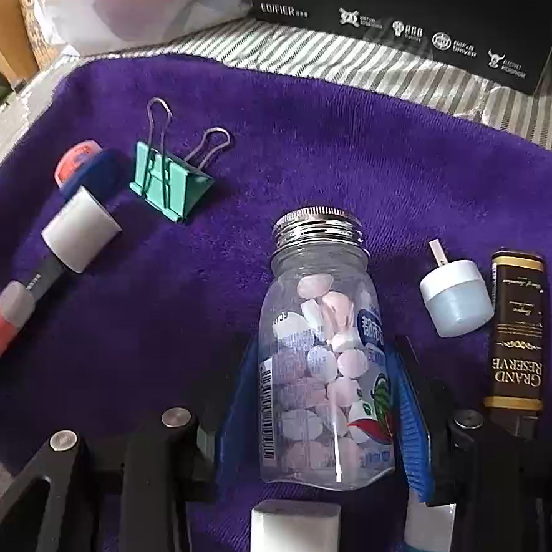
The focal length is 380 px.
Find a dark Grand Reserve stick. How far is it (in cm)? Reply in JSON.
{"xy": [518, 329], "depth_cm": 12.8}
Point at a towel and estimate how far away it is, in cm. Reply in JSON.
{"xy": [377, 161], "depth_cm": 16.8}
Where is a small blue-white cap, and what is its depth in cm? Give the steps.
Position in the image: (458, 298)
Edge pixels: (422, 299), (480, 273)
Span in pixels = √((480 - 422)² + (299 - 273)²) = 64 px
Real span ≈ 2.3 cm
Distance = focal length · real span / span in pixels = 380 · 2.3 / 64 = 13.7 cm
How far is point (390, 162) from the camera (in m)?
0.166
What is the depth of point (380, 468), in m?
0.080
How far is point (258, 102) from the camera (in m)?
0.177
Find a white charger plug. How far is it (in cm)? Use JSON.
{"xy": [293, 547], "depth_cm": 8.8}
